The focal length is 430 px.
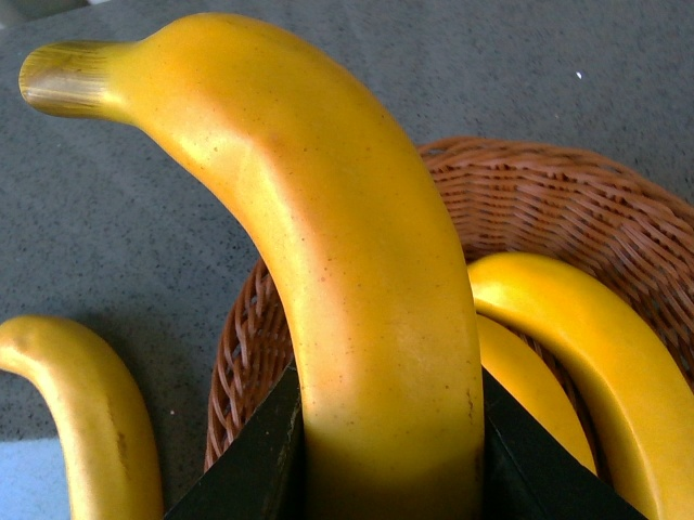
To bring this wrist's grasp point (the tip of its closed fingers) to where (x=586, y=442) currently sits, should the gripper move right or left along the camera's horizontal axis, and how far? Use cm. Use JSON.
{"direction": "right", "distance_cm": 9.1}

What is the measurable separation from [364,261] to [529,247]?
190 millimetres

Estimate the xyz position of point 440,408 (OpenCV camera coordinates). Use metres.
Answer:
(0.015, 0.023, 0.070)

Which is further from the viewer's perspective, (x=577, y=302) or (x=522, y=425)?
(x=577, y=302)

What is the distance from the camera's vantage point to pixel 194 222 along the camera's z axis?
292mm

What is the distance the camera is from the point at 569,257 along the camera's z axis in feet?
0.733

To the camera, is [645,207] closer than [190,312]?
Yes

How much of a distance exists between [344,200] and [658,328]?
20.4cm

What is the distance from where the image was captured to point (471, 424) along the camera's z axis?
7.2 cm

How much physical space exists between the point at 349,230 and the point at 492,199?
170 mm

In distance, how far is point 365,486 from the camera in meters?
0.070

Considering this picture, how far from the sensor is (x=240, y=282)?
272mm

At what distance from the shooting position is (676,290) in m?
0.194

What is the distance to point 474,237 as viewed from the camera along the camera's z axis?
0.781 feet

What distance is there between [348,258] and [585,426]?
184 millimetres

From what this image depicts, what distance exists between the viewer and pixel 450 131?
0.292 meters

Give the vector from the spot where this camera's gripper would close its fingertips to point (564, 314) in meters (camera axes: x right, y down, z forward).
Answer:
(0.088, -0.001, 0.088)

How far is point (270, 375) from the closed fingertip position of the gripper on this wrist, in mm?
111

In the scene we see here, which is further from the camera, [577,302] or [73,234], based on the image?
[73,234]

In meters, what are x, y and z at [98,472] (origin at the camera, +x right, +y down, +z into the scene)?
(-0.121, 0.102, 0.209)

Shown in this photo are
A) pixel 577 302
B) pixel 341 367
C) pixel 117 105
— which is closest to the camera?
pixel 341 367

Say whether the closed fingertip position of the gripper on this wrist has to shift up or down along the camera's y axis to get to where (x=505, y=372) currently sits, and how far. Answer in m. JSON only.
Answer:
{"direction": "down", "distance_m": 0.023}

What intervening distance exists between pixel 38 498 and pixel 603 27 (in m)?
0.475

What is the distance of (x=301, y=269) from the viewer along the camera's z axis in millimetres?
72

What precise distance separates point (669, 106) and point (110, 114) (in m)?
0.327

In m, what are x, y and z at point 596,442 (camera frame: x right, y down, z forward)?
(0.115, 0.082, 0.197)

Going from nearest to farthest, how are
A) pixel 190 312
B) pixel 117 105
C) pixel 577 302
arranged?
pixel 117 105 < pixel 577 302 < pixel 190 312
